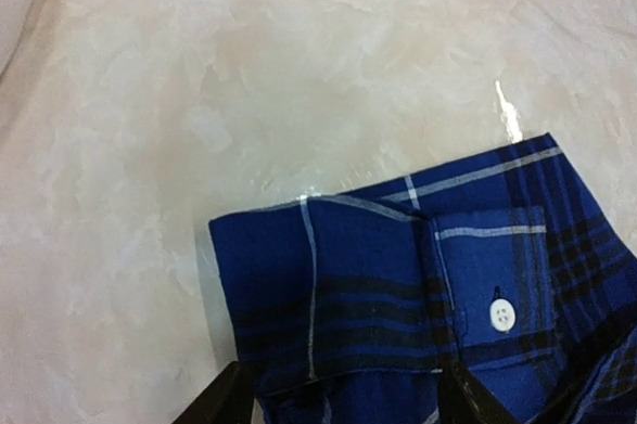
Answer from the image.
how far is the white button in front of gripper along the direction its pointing Approximately 3 centimetres
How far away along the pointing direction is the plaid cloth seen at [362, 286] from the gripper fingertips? Approximately 3 centimetres
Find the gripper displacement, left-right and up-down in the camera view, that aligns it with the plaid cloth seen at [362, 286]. Right by 1 centimetre, up by 1 centimetre
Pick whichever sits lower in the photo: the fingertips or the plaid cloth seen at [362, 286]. The fingertips
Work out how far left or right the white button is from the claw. Right by 6 centimetres
